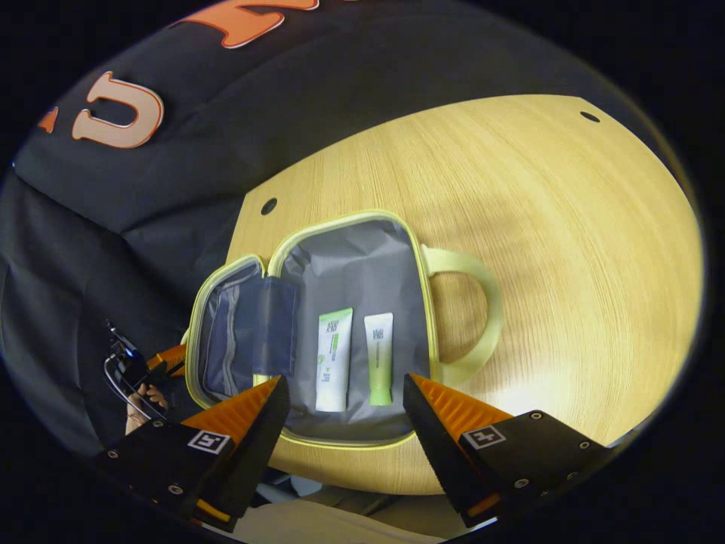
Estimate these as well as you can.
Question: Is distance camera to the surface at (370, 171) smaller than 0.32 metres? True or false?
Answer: false

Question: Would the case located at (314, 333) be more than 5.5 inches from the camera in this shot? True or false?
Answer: true

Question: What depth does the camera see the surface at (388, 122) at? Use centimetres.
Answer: 49.3 centimetres

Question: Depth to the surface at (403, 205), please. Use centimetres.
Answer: 37.9 centimetres

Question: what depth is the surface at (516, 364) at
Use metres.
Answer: 0.217 metres

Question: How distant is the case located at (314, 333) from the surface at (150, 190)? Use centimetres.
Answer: 56.9 centimetres

